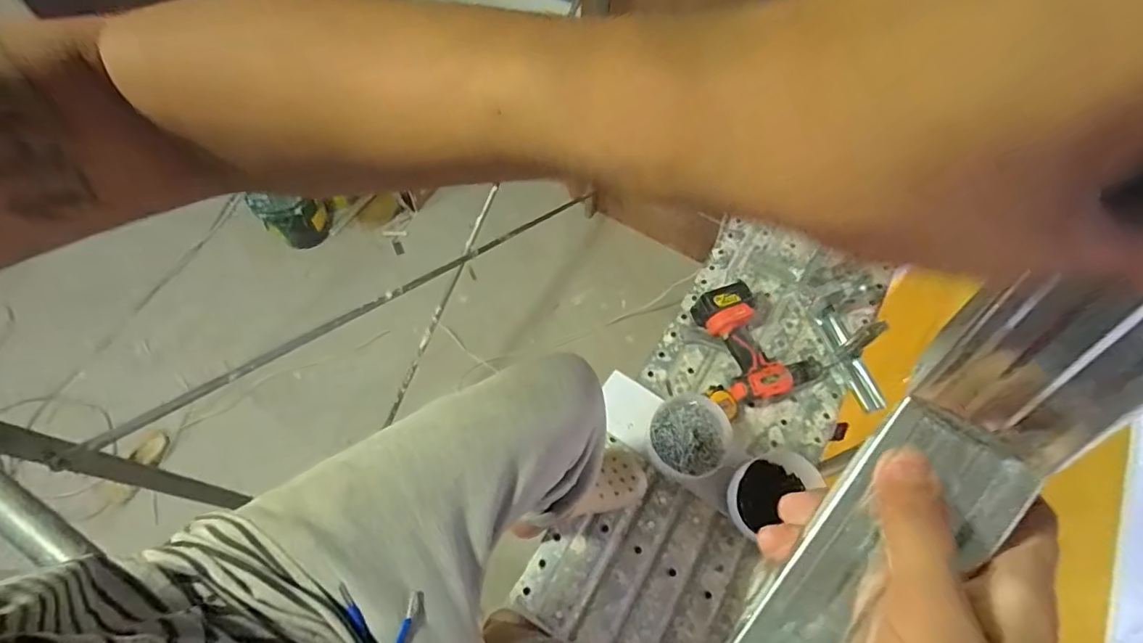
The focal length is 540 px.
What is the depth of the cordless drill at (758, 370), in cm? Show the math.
Endpoints: (699, 296), (789, 393)
Real span ≈ 26.9 cm
Span in the image = sqrt((789 - 699)^2 + (393 - 296)^2) = 132 px
Distance = focal length * real span / span in the image = 540 * 26.9 / 132 = 110.0 cm
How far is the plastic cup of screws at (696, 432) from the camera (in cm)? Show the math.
Endpoints: (693, 394), (693, 478)
Real span ≈ 15.9 cm
Span in the image = 478 - 394 = 84 px
Distance = focal length * real span / span in the image = 540 * 15.9 / 84 = 102.2 cm
